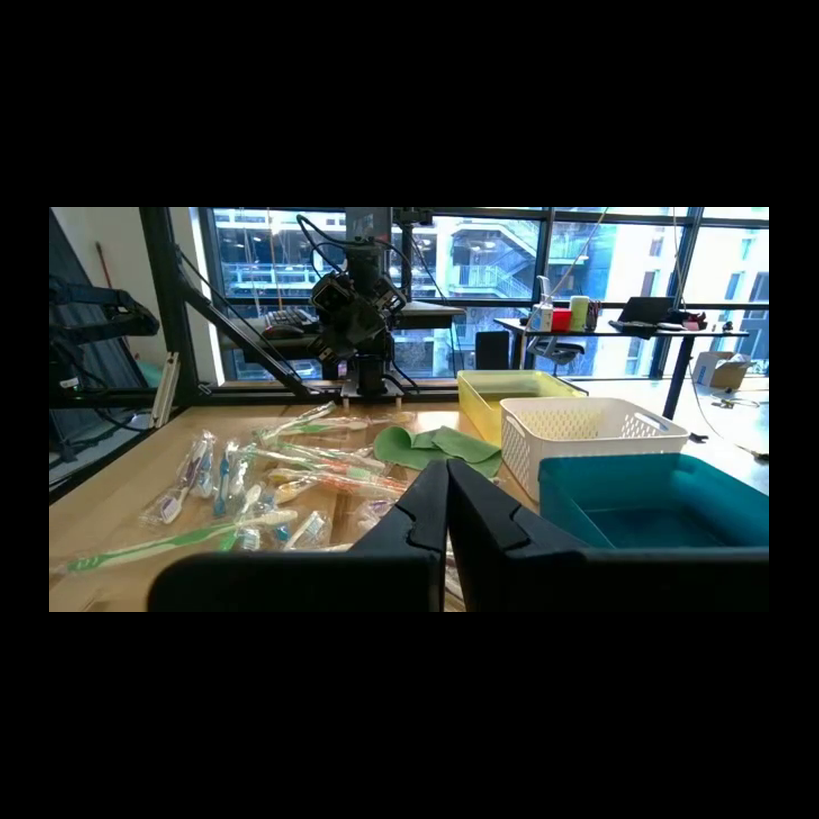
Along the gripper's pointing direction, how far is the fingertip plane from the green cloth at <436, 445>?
39.1 cm
